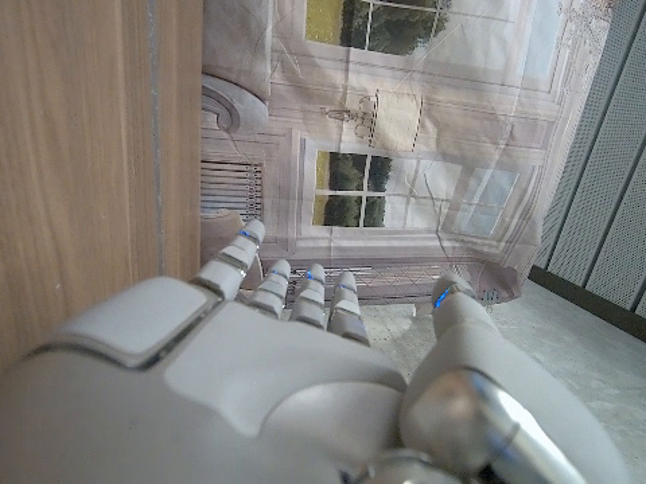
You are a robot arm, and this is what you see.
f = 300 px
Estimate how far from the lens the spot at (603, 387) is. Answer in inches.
31.8
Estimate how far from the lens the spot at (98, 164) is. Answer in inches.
9.7
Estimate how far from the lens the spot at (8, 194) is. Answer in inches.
6.4
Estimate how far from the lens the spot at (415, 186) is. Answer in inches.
29.6
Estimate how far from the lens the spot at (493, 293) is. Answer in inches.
36.7
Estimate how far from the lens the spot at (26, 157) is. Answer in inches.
6.8
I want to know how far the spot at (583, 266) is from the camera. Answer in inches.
52.7
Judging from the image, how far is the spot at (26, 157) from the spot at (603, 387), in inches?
47.9
